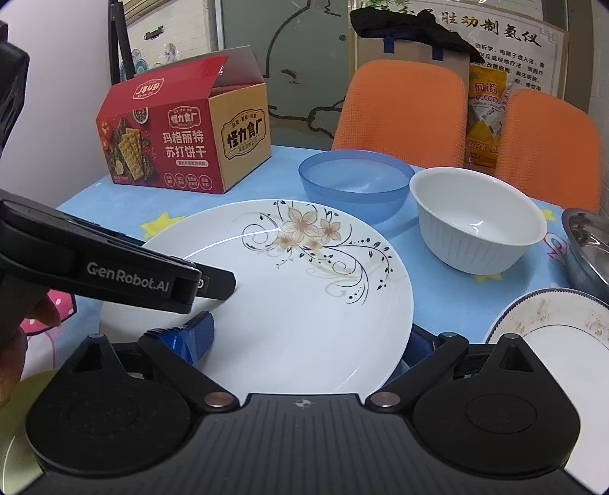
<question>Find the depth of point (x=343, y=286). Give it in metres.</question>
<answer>About 0.160 metres from the camera.</answer>
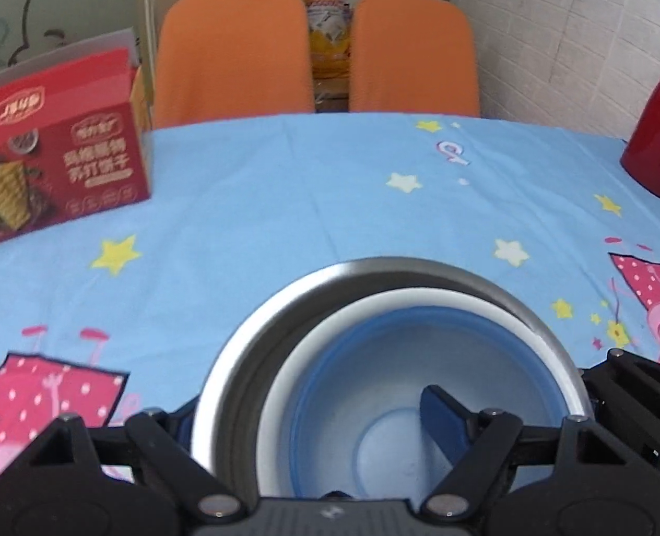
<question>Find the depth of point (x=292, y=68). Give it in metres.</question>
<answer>About 0.793 metres from the camera.</answer>
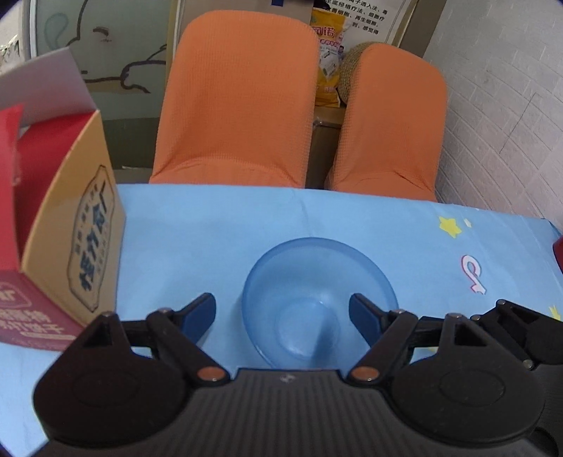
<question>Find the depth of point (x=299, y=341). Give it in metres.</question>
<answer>About 0.173 metres from the camera.</answer>
